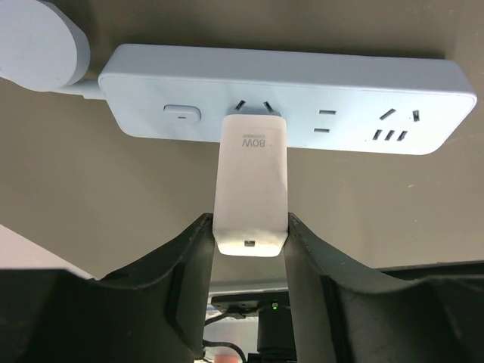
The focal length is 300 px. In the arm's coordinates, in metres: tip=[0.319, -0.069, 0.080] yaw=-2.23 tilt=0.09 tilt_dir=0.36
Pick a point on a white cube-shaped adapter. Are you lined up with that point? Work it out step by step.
White cube-shaped adapter: pixel (251, 192)
Going straight down, the gripper lands at: (247, 219)
Gap right in the image ≈ 0.002 m
Gap up in the image ≈ 0.024 m
Image right, in the arm's axes = (cos(yaw), sin(yaw)) = (cos(-2.23), sin(-2.23)) = (-0.612, -0.790)
Image up, in the arm's axes = (-sin(yaw), cos(yaw)) = (0.790, -0.612)
Move = gap right × image right + gap up × image up = 0.002 × (-0.612, -0.790) + 0.024 × (0.790, -0.612) = (0.018, -0.016) m
New position = tip + move = (0.319, -0.069) + (0.018, -0.016) = (0.337, -0.085) m
Distance to move = √(0.018² + (-0.016)²) = 0.024 m
Lined up (within 0.02 m)? 0.024 ≥ 0.02, so no
